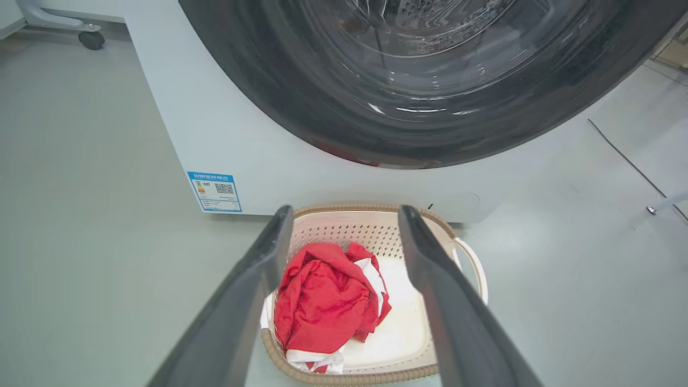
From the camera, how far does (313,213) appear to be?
410mm

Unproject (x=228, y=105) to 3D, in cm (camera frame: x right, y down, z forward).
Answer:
(-14.4, -12.5, 32.2)

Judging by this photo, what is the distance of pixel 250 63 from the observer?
0.260 m

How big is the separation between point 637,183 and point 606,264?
0.603m

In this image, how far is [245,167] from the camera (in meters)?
0.407

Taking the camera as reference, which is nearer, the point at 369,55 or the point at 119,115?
the point at 369,55

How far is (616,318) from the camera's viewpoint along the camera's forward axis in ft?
1.890

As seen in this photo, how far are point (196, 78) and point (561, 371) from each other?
30.61 inches

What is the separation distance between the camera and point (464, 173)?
455 millimetres

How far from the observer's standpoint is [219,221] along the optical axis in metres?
0.535

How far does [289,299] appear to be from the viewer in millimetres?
366

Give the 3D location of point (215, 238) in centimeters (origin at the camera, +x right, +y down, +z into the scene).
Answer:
(-25.5, 6.5, 51.2)

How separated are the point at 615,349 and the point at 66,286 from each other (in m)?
1.056

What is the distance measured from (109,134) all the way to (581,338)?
1161mm

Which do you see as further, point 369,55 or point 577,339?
point 577,339

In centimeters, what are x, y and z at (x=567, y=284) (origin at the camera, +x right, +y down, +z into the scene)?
(53.4, 19.0, 61.0)

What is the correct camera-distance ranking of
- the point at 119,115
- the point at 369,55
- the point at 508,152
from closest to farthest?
the point at 369,55 < the point at 508,152 < the point at 119,115

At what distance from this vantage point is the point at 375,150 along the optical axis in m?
0.350

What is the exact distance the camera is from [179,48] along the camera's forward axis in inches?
10.52

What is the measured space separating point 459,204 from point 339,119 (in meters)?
0.344

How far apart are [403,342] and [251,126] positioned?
0.418 meters

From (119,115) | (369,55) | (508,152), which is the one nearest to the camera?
(369,55)

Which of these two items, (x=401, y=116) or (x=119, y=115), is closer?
(x=401, y=116)
